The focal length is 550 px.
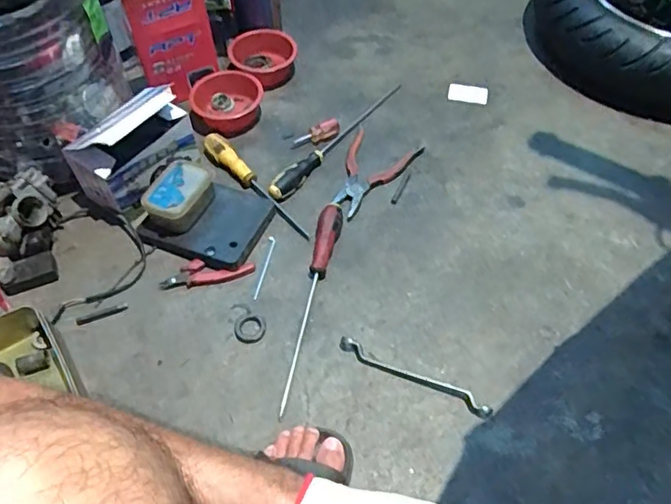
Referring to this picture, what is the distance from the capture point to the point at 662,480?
2.058 feet

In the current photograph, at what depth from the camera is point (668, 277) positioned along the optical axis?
30.93 inches

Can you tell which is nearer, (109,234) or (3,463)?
(3,463)

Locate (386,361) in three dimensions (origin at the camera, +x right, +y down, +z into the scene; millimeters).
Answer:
(65, 140, 712)

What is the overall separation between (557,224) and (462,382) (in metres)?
0.307

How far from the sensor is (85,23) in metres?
0.744

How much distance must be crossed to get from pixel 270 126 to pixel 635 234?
60.7cm

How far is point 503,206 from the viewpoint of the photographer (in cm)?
85.7

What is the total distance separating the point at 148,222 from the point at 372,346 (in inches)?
14.70

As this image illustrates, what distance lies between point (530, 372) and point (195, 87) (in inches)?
27.56

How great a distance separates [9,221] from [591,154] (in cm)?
89.6

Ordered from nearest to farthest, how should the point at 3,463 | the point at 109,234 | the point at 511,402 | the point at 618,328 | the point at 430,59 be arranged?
the point at 3,463, the point at 511,402, the point at 618,328, the point at 109,234, the point at 430,59

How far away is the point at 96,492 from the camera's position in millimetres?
163

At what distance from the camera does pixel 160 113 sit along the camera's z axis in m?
0.783

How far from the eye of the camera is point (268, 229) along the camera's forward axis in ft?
2.704

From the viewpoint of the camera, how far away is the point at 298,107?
0.993m

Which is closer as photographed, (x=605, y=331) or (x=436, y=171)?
(x=605, y=331)

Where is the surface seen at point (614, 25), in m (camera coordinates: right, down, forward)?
(0.470, -0.381, 0.935)

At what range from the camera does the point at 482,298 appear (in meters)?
0.762

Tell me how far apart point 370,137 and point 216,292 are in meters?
0.383

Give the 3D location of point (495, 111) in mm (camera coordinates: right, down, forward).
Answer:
(284, -250, 985)

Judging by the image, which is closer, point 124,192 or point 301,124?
point 124,192

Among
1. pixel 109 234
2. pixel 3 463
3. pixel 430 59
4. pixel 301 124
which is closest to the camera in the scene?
pixel 3 463
